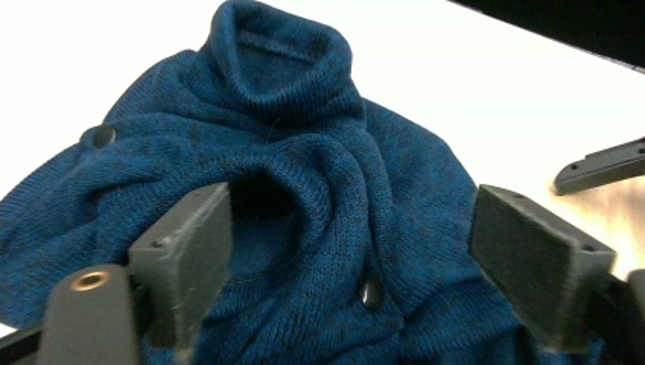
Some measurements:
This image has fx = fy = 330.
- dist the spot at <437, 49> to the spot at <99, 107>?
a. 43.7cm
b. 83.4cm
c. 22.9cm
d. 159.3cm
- c. 22.9cm
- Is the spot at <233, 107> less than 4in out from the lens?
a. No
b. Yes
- a. No
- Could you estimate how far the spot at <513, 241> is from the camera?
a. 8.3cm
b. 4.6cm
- a. 8.3cm
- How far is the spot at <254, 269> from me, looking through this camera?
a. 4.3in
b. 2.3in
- a. 4.3in
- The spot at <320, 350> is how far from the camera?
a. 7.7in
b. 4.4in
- b. 4.4in
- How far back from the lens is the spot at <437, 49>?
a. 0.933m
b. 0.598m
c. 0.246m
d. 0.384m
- c. 0.246m
